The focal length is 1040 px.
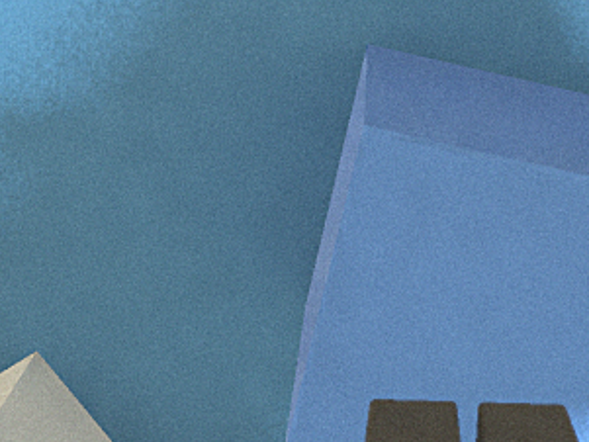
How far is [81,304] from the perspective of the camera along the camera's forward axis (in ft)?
0.71

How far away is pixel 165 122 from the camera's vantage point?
0.20 metres

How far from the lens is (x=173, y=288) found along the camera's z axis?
0.697 ft

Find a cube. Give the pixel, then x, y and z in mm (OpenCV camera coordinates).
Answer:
[509,266], at (30, 6, 146)

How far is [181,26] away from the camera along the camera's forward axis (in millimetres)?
192

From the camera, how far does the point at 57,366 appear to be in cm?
22.1

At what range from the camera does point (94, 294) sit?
8.43 inches

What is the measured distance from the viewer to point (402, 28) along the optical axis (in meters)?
0.19
